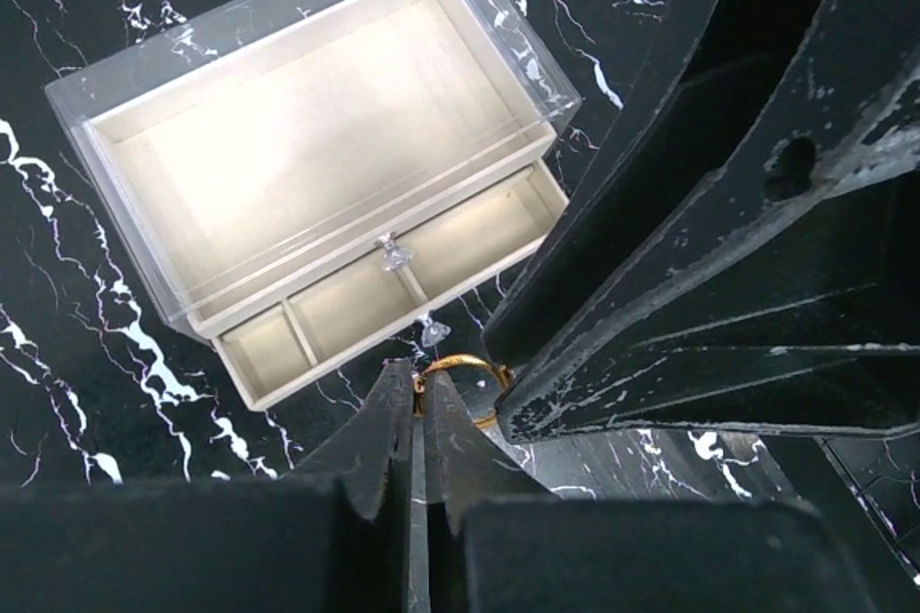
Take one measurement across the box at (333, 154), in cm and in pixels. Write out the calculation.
Physical span ≈ 24.4 cm
Edges: (133, 257), (543, 47)
Span in pixels = √((543 - 133)² + (257 - 47)²) = 461 px
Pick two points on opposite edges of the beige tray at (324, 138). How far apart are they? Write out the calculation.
Physical span ≈ 22.5 cm
Edges: (161, 267), (514, 74)
Span in pixels = √((514 - 161)² + (267 - 74)²) = 402 px
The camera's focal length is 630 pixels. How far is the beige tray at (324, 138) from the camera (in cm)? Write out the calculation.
Depth = focal length × physical span / span in pixels = 630 × 22.5 / 402 = 35.3 cm
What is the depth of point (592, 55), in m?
0.45
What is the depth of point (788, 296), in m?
0.11
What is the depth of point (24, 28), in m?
0.41
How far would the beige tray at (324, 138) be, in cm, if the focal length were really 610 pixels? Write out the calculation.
Depth = focal length × physical span / span in pixels = 610 × 22.5 / 402 = 34.1 cm
